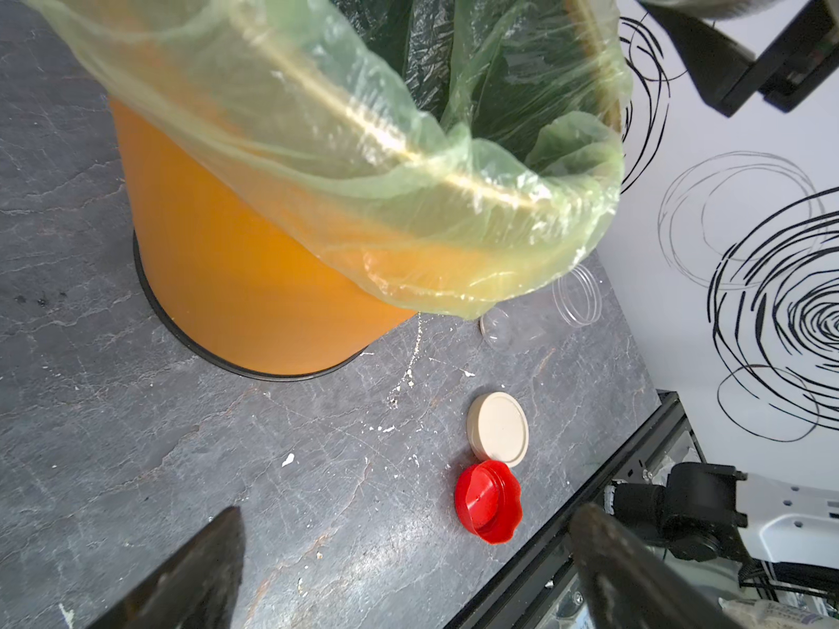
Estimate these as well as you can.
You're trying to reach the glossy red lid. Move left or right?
right
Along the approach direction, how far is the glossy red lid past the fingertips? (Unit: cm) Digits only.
20.0
